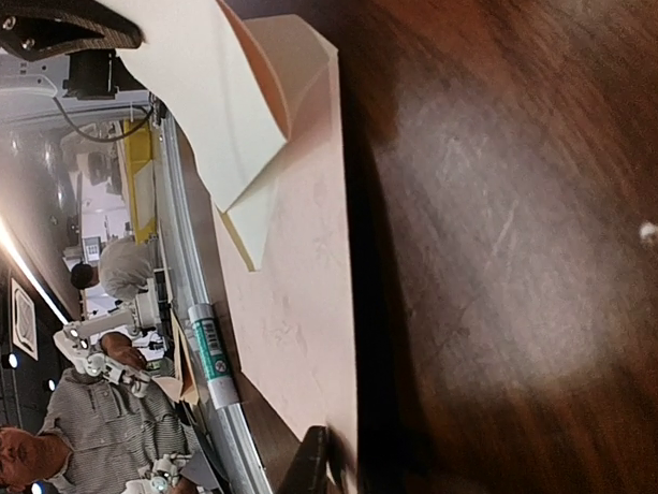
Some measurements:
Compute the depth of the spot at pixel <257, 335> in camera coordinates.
It's about 6.4 inches away.
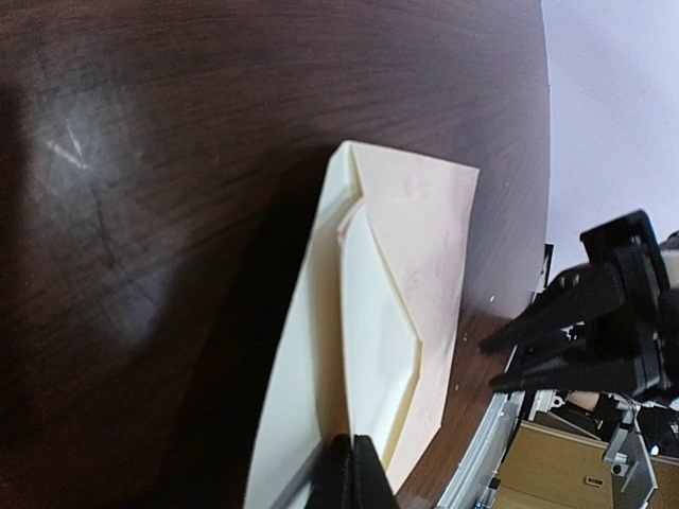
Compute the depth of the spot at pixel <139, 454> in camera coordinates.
It's about 2.2 inches away.
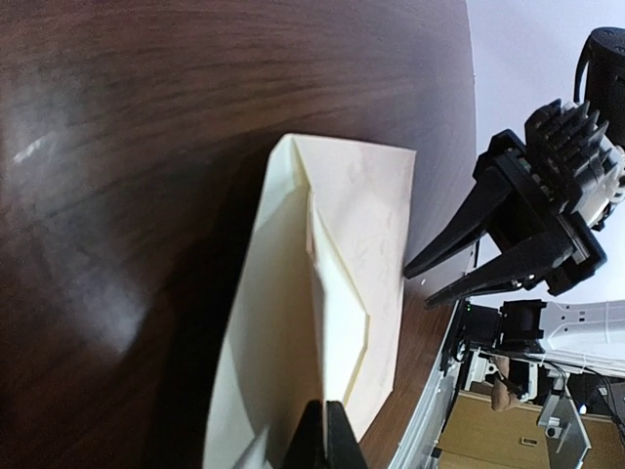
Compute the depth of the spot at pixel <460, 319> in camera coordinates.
It's about 18.7 inches away.
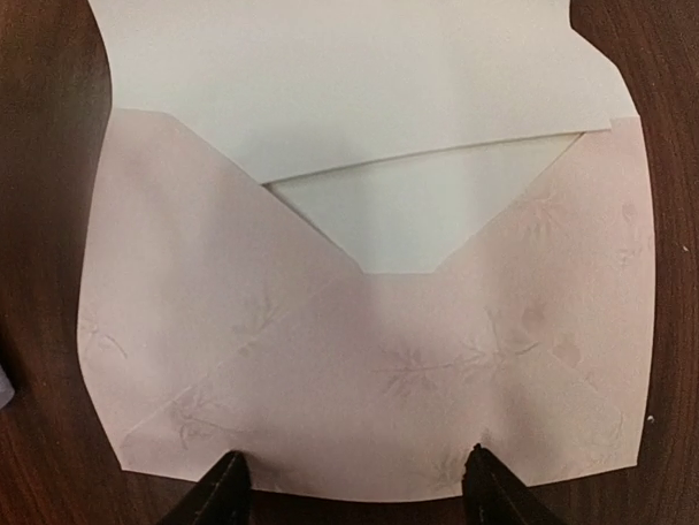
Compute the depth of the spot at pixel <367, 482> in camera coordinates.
It's about 3.7 inches away.
